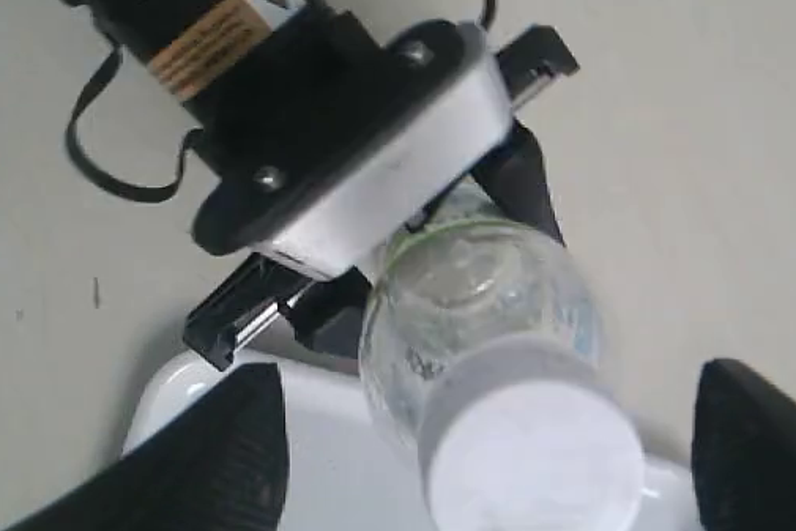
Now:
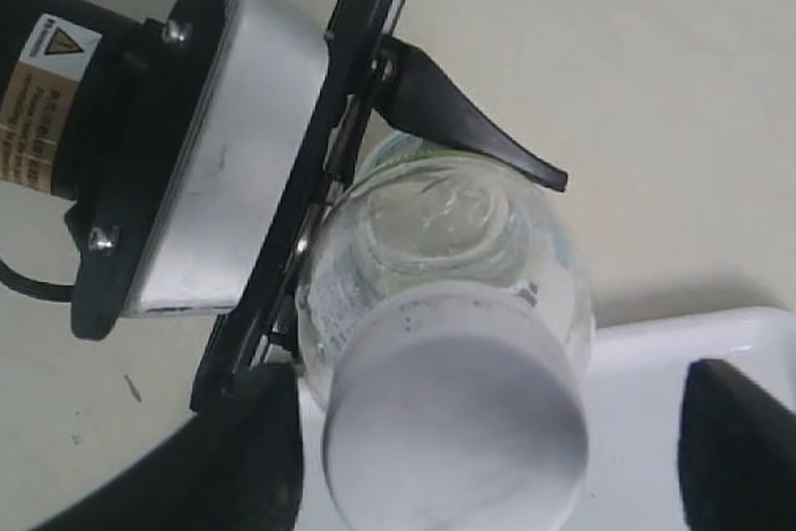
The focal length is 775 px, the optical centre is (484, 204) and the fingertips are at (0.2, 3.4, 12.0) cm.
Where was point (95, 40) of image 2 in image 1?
[300, 5]
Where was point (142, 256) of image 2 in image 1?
[285, 203]
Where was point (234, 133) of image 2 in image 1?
[419, 146]
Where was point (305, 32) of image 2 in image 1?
[500, 98]
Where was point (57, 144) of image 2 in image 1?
[226, 69]
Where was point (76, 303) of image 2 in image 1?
[212, 216]
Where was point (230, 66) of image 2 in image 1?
[447, 100]
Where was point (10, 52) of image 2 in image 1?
out of view
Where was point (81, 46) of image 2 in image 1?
[287, 4]
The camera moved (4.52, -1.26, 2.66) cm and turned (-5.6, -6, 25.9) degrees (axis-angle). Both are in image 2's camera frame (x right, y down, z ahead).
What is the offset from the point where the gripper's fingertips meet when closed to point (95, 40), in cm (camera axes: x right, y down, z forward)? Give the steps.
Match in image 1: (300, 5)
Lens distortion: small
Corrected for the turn = (300, 5) rotated by (5.6, 6, -25.9) degrees = (293, 14)
Shift in x = 293 - 95 = 198 px
Pixels from centre = 293 - 484 = -191 px
Depth = (focal length × move right - pixels from centre × move ahead) / shift = (775 × 4.52 - (-191) × 2.66) / 198 = (3503 - (-508.06)) / 198 = 4011.06 / 198 = 20.3 cm
Right of the camera = (x - centre x) × depth / focal length = (95 - 484) × 20.3 / 775 = -10.2 cm
Down from the camera = (y - centre y) × depth / focal length = (40 - 204) × 20.3 / 775 = -4.3 cm
Offset = (right, down, depth) - fingertips = (-10.2, -4.3, 20.3) - (0.2, 3.4, 12.0) = (-10.4, -7.7, 8.3) cm
Would closing now pinch that exact spot? no
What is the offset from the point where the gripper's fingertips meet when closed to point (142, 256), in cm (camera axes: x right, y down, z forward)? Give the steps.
Match in image 1: (285, 203)
Lens distortion: small
Corrected for the turn = (285, 203) rotated by (5.6, 6, -25.9) degrees = (369, 198)
Shift in x = 369 - 142 = 227 px
Pixels from centre = 369 - 484 = -115 px
Depth = (focal length × move right - pixels from centre × move ahead) / shift = (775 × 4.52 - (-115) × 2.66) / 227 = (3503 - (-305.9)) / 227 = 3808.9 / 227 = 16.8 cm
Right of the camera = (x - centre x) × depth / focal length = (142 - 484) × 16.8 / 775 = -7.4 cm
Down from the camera = (y - centre y) × depth / focal length = (256 - 204) × 16.8 / 775 = 1.1 cm
Offset = (right, down, depth) - fingertips = (-7.4, 1.1, 16.8) - (0.2, 3.4, 12.0) = (-7.6, -2.3, 4.8) cm
Would closing now pinch that exact spot? no
